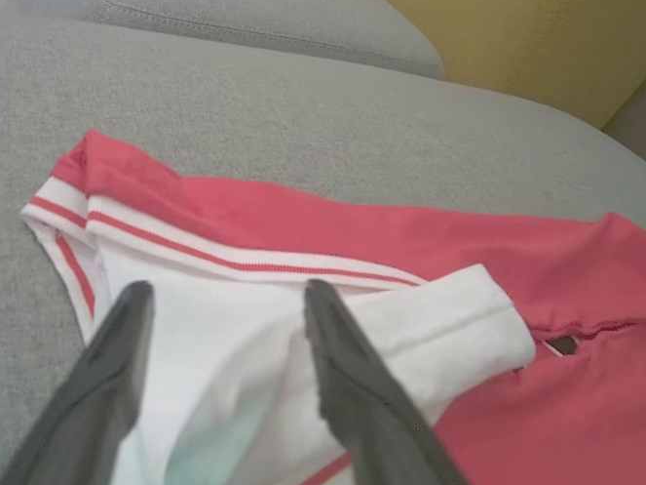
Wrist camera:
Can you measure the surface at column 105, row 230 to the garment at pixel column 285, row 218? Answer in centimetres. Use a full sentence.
Going straight from the surface at column 105, row 230 to the garment at pixel column 285, row 218 covers 7.6 cm.
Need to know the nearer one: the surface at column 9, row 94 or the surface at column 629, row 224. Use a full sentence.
Comparing how far the surface at column 9, row 94 and the surface at column 629, row 224 are from the camera, the nearer is the surface at column 9, row 94.
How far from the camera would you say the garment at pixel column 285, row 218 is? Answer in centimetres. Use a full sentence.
The picture puts the garment at pixel column 285, row 218 at a depth of 19.8 cm.
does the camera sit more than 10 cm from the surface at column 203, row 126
Yes.
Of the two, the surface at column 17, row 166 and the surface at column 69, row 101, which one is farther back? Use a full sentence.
When the surface at column 17, row 166 and the surface at column 69, row 101 are compared by camera distance, the farther is the surface at column 69, row 101.
